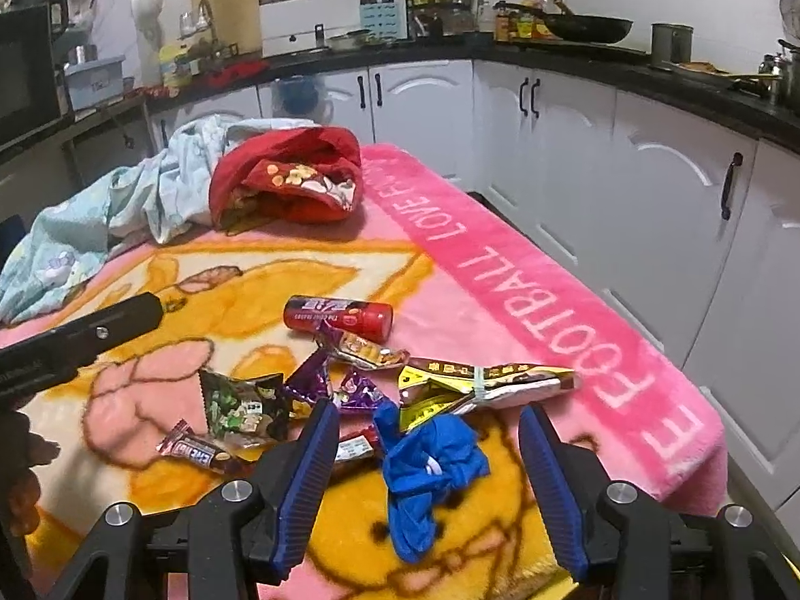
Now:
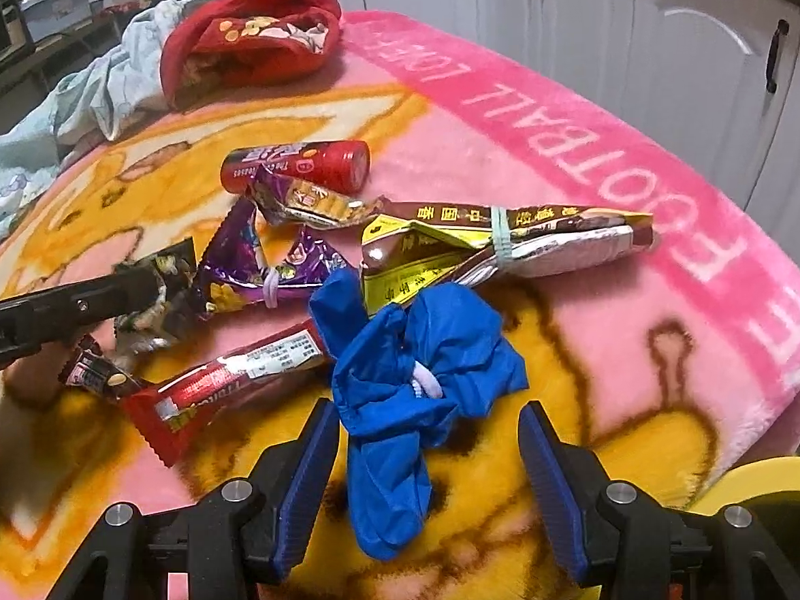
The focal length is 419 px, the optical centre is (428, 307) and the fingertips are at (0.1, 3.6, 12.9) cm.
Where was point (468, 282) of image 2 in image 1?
[458, 413]
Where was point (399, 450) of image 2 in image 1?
[421, 501]
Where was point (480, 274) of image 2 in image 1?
[466, 408]
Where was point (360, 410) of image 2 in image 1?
[399, 478]
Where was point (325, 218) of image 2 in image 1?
[366, 362]
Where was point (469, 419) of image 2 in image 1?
[456, 489]
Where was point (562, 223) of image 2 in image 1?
[516, 378]
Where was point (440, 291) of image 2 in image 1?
[443, 417]
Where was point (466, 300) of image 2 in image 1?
[457, 423]
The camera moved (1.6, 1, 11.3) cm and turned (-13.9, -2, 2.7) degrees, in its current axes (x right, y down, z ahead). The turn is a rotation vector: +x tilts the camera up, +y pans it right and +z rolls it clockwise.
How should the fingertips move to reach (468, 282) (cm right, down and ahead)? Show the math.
In image 1: (458, 413)
Lens distortion: too large to triangulate
Estimated depth ≈ 15.2 cm
Right of the camera = (x − centre x) × depth ÷ focal length = (468 − 428) × 15.2 ÷ 419 = 1.5 cm
Down from the camera = (y − centre y) × depth ÷ focal length = (282 − 307) × 15.2 ÷ 419 = -0.9 cm
Offset = (right, down, depth) − fingertips = (1.5, -0.9, 15.2) − (0.1, 3.6, 12.9) = (1.4, -4.5, 2.3) cm
Between the fingers? no
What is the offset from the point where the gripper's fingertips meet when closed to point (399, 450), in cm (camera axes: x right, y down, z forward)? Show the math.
In image 1: (421, 501)
Lens distortion: too large to triangulate
Estimated depth ≈ 11.6 cm
Right of the camera = (x − centre x) × depth ÷ focal length = (399 − 428) × 11.6 ÷ 419 = -0.8 cm
Down from the camera = (y − centre y) × depth ÷ focal length = (450 − 307) × 11.6 ÷ 419 = 4.0 cm
Offset = (right, down, depth) − fingertips = (-0.8, 4.0, 11.6) − (0.1, 3.6, 12.9) = (-0.9, 0.4, -1.3) cm
Between the fingers? yes
